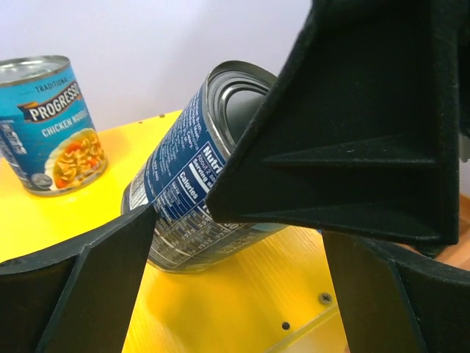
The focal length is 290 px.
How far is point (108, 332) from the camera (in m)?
0.100
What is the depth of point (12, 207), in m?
0.268
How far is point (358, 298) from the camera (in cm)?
10.3
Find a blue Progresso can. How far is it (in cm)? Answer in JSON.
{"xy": [48, 125], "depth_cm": 24.5}
